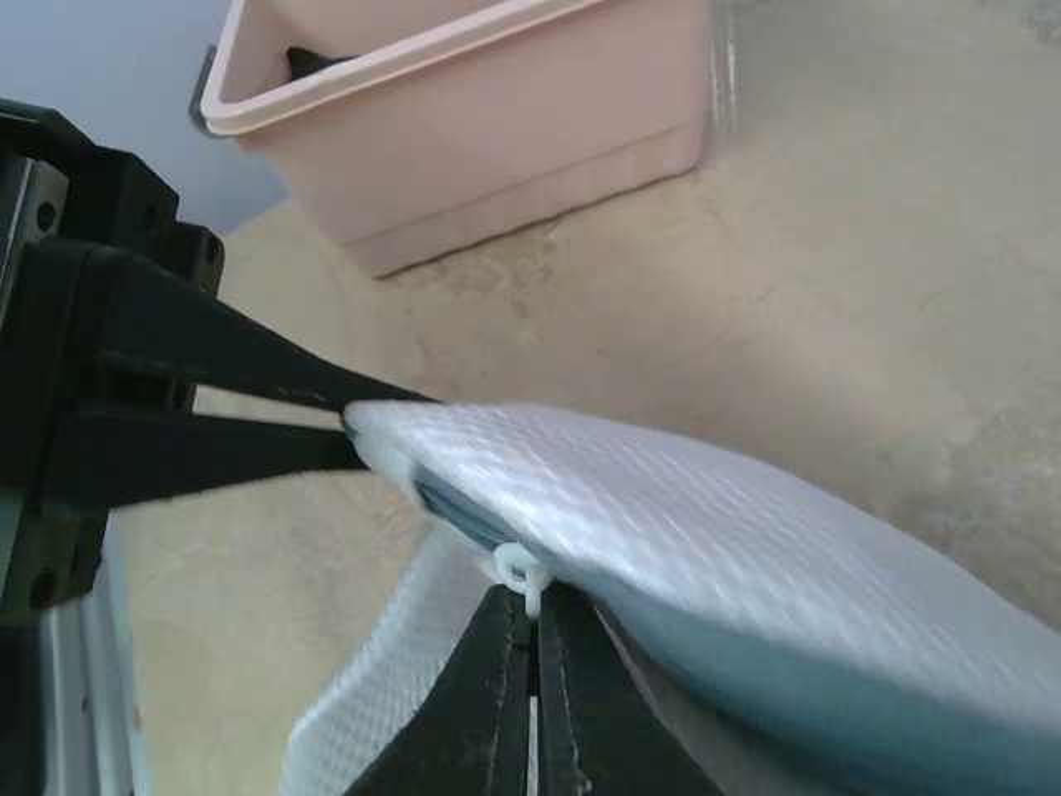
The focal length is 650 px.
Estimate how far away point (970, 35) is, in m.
0.44
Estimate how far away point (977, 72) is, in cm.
41.6
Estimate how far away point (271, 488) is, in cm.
36.5
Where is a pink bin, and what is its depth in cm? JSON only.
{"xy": [481, 116], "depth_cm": 35.5}
